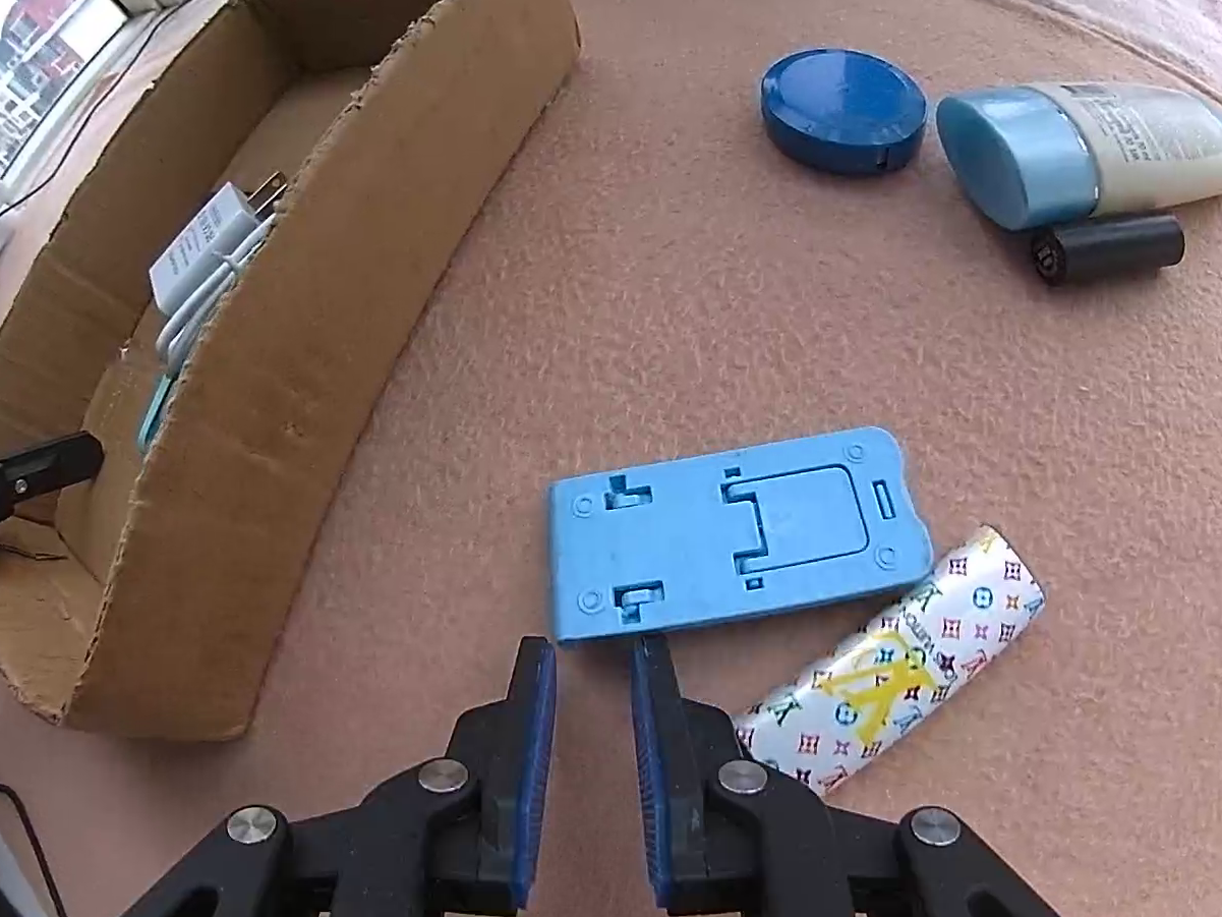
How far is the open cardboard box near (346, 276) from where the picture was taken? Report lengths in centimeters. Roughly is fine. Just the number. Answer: 13
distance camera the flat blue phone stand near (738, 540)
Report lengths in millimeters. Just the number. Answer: 115
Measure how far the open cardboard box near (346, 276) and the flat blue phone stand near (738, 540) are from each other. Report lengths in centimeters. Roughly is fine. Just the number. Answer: 10
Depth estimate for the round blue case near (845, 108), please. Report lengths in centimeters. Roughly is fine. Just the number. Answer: 14
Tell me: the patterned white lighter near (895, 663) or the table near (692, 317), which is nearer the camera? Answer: patterned white lighter
